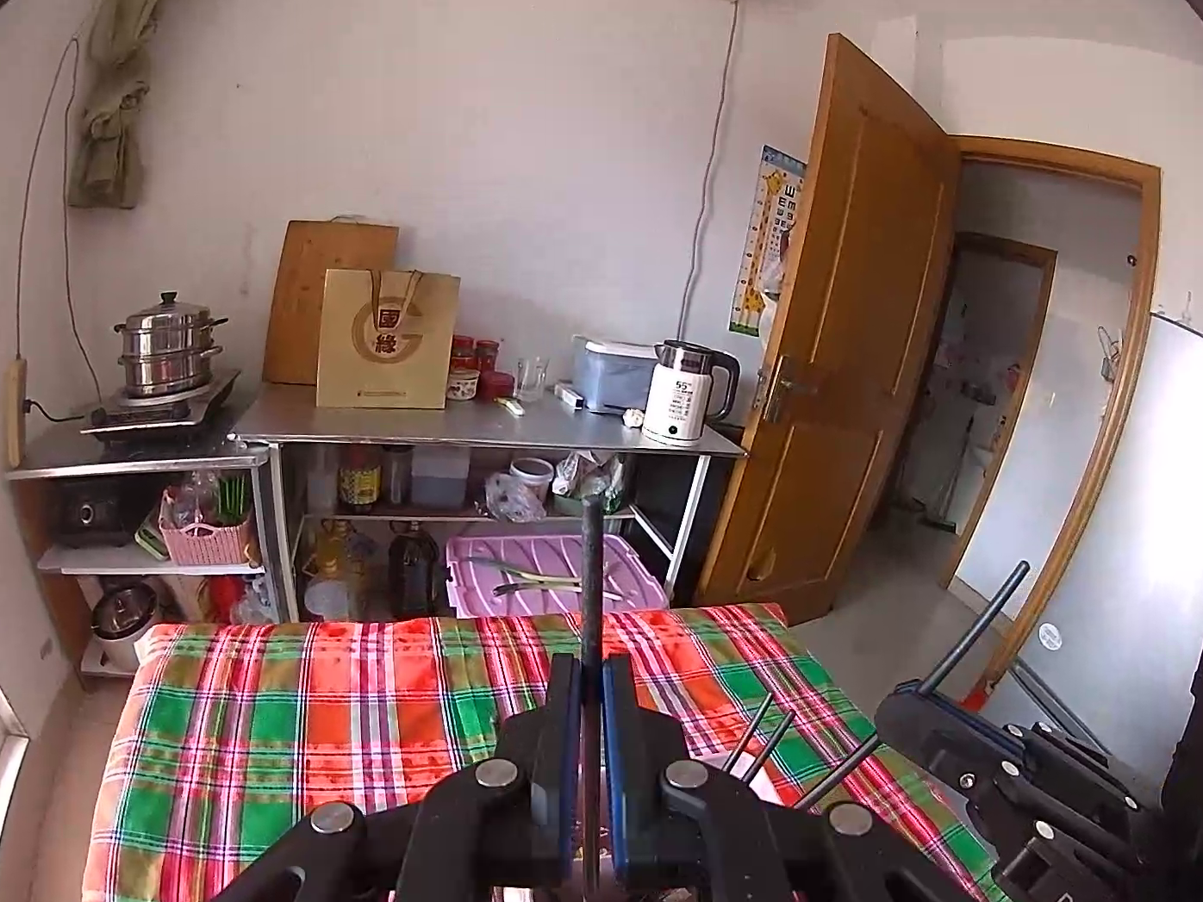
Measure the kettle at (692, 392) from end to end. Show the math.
Physical size ≈ 23.8 cm
Edge pixels: (685, 443), (699, 344)
Apparent size = √((699 - 685)² + (443 - 344)²) = 100 px
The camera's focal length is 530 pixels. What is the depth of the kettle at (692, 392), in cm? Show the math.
Depth = focal length × physical size / apparent size = 530 × 23.8 / 100 = 126.1 cm
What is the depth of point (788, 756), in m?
0.468
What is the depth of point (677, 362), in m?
1.170
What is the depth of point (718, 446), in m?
1.295
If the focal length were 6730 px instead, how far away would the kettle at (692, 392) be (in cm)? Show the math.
Depth = focal length × physical size / apparent size = 6730 × 23.8 / 100 = 1601.7 cm
